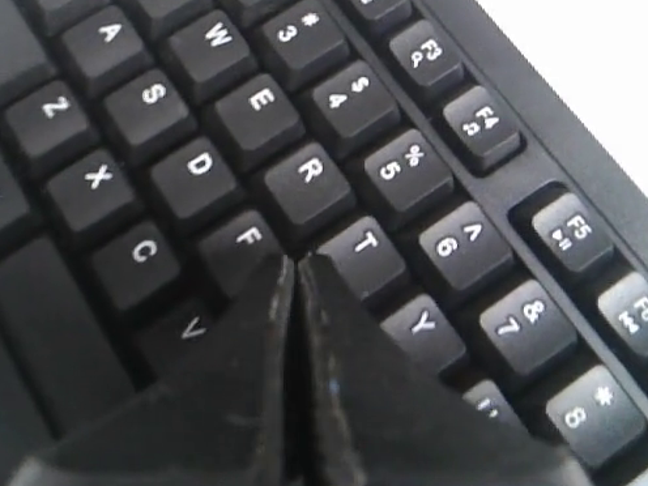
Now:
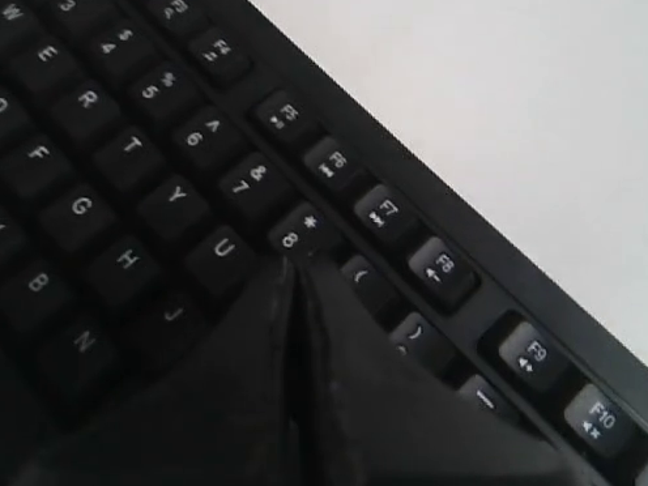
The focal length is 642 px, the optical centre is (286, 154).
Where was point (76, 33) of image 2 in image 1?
[295, 71]
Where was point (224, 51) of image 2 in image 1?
[487, 120]
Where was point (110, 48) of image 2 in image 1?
[337, 99]
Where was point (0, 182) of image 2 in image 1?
[195, 268]
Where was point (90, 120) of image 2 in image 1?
[310, 198]
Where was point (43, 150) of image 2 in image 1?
[250, 232]
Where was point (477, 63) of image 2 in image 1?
out of view
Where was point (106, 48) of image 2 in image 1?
[332, 98]
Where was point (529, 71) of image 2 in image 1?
out of view
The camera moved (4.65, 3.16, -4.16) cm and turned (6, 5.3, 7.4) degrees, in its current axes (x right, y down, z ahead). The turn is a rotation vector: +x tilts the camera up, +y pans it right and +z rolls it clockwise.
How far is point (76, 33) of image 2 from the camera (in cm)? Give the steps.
Match in image 1: (295, 71)
Lens distortion: small
With the camera's turn undone = (295, 71) rotated by (-6, -5.3, -7.4) degrees = (229, 142)
Parallax in x = 229 - 76 = 153 px
Pixels from centre = 229 - 286 = -57 px
Depth = (focal length * move right - pixels from centre * move ahead) / parallax = (642 * 4.65 - (-57) * (-4.16)) / 153 = (2985.3 - 237.12) / 153 = 2748.18 / 153 = 18.0 cm
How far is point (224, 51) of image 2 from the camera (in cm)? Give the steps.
Match in image 1: (487, 120)
Lens distortion: small
With the camera's turn undone = (487, 120) rotated by (-6, -5.3, -7.4) degrees = (422, 166)
Parallax in x = 422 - 224 = 198 px
Pixels from centre = 422 - 286 = 136 px
Depth = (focal length * move right - pixels from centre * move ahead) / parallax = (642 * 4.65 - 136 * (-4.16)) / 198 = (2985.3 - (-565.76)) / 198 = 3551.06 / 198 = 17.9 cm
